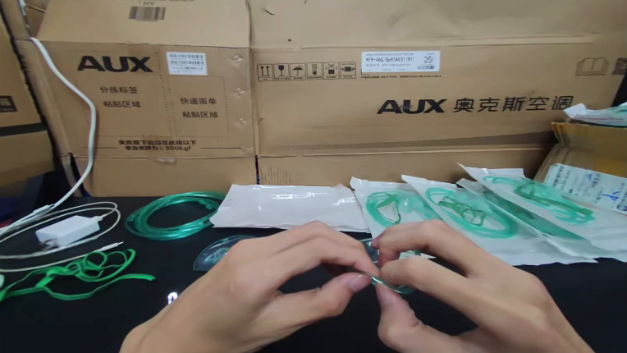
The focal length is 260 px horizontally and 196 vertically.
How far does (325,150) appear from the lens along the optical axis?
0.520 meters

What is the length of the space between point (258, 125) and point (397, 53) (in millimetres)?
311

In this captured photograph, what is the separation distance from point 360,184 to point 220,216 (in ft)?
0.929

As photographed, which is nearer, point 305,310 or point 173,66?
point 305,310

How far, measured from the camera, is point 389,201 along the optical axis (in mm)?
507

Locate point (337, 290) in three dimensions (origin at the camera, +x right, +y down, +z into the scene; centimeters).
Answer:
(1.3, 8.3, 15.9)

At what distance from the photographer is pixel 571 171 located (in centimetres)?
48.9

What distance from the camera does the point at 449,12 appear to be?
0.405 m

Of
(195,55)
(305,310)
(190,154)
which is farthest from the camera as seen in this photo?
(190,154)

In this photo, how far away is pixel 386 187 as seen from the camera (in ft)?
1.817

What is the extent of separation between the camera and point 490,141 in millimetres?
529

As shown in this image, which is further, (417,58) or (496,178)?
(496,178)

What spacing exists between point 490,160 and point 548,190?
0.117 m

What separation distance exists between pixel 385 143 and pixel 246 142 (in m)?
0.279

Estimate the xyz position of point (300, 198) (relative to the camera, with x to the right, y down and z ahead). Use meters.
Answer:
(-0.026, 0.052, 0.524)

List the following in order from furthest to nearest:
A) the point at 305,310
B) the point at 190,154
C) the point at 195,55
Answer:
the point at 190,154, the point at 195,55, the point at 305,310

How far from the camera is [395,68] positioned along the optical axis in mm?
441

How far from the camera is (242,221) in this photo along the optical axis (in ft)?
1.399

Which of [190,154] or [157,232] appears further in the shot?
[190,154]

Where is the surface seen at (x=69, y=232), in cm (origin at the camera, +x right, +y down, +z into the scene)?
(-35.5, 10.4, 38.9)

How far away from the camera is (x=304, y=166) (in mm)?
540

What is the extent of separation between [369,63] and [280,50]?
162 millimetres

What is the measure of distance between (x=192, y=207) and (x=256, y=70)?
1.172 ft
